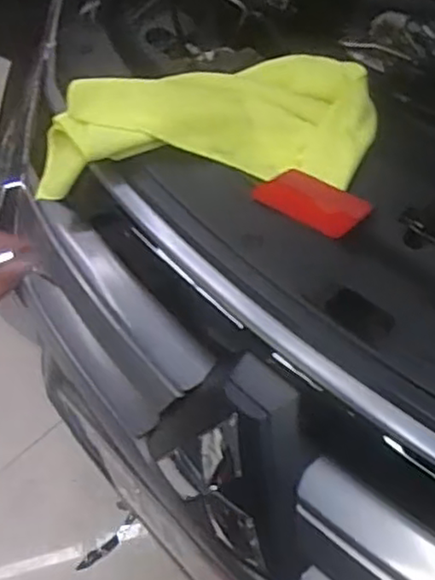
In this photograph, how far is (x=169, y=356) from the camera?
67.6 centimetres

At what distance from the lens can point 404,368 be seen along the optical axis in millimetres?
541

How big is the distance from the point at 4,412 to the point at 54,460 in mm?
189

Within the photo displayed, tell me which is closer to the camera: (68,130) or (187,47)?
(68,130)

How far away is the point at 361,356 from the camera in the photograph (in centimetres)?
55.6

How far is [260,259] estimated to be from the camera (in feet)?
2.039

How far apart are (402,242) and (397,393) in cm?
16.3

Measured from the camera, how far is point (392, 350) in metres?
0.555

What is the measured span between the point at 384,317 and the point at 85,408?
1.225 feet

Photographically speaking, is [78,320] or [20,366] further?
[20,366]

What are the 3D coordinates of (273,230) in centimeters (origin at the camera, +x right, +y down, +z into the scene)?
(5.2, -5.5, 63.5)

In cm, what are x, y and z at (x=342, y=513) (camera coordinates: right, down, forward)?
(10.1, 18.1, 55.0)

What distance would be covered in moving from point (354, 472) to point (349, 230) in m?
0.220

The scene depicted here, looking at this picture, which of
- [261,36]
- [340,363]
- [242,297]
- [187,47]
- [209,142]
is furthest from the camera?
[261,36]

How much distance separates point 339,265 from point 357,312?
52mm

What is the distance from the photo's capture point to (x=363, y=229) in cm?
63.7

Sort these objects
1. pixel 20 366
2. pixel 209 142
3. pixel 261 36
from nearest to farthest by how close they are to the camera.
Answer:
1. pixel 209 142
2. pixel 261 36
3. pixel 20 366

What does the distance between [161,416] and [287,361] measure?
0.552ft

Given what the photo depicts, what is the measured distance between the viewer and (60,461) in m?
1.681

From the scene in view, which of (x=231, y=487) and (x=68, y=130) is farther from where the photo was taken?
(x=68, y=130)

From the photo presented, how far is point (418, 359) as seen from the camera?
0.543 metres

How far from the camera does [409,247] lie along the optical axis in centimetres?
62.4

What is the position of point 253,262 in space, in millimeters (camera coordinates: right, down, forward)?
(33, -25, 623)
